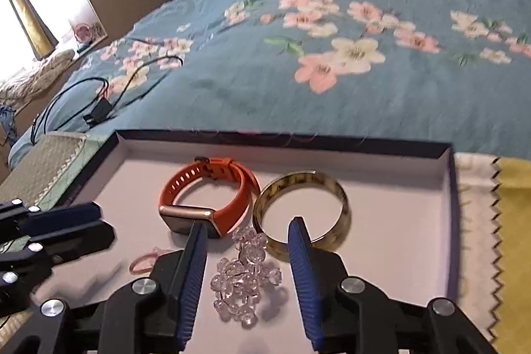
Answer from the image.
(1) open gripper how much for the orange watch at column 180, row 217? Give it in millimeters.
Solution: 66
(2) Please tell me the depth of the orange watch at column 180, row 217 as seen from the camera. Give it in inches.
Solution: 8
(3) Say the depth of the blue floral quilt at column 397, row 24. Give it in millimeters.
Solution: 506
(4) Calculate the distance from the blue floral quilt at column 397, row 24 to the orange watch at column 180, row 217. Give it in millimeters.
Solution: 543
